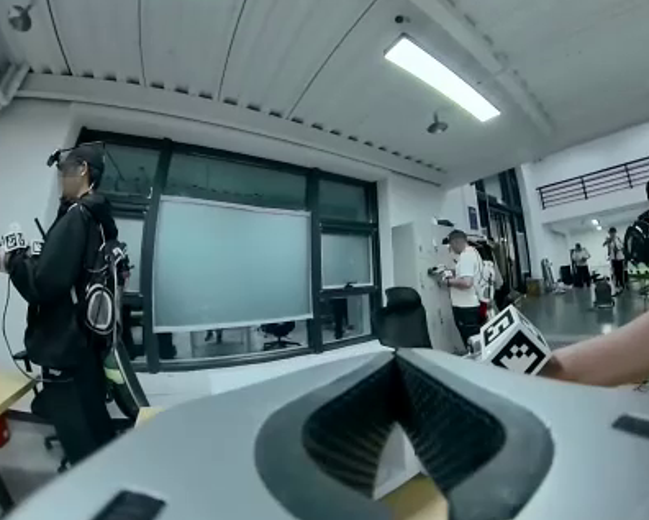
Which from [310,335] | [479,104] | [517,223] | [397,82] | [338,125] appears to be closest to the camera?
[479,104]

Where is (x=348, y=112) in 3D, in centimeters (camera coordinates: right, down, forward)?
(17.9, -151.1, 230.1)

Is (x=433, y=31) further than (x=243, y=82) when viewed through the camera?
No

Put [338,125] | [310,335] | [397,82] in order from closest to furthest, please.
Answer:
[397,82], [338,125], [310,335]

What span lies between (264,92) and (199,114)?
0.649 m

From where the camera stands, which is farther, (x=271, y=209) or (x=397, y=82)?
(x=271, y=209)

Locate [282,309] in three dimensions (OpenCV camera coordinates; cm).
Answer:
(-46.7, 54.2, 283.1)

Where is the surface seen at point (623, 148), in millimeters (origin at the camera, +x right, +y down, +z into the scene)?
(5441, -2029, 2168)

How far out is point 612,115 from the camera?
4.041 feet

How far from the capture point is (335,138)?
2751 mm

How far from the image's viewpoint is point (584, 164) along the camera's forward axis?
295.6cm

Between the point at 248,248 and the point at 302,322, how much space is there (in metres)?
1.028

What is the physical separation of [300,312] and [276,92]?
2.289 m

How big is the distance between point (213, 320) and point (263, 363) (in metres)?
0.651

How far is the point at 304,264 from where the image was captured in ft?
9.779

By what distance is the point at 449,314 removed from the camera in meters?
2.870

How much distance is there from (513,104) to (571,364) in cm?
281.3

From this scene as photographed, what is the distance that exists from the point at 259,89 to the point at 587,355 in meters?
2.647

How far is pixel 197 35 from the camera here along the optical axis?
138.5cm

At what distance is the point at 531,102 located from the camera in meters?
1.515

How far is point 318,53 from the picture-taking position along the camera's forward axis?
61.73 inches

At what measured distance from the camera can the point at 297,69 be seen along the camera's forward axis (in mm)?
1758

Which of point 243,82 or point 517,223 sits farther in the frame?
point 517,223
